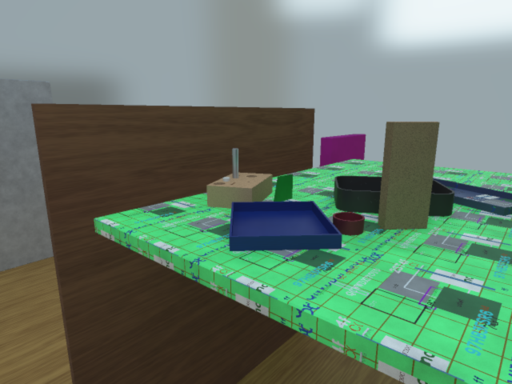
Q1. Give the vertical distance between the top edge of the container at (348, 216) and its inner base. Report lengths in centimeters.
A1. 1.9 cm

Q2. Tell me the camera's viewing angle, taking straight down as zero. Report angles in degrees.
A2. 77°

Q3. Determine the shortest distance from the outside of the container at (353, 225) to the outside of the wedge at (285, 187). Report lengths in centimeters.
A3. 18.8 cm

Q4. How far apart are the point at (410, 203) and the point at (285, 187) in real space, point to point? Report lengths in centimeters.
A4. 27.8 cm

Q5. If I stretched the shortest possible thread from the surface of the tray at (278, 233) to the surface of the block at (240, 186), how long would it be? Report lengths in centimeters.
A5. 1.6 cm

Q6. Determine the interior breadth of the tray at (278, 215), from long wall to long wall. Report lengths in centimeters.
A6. 15.8 cm

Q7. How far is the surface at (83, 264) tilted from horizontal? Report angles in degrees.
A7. 90°

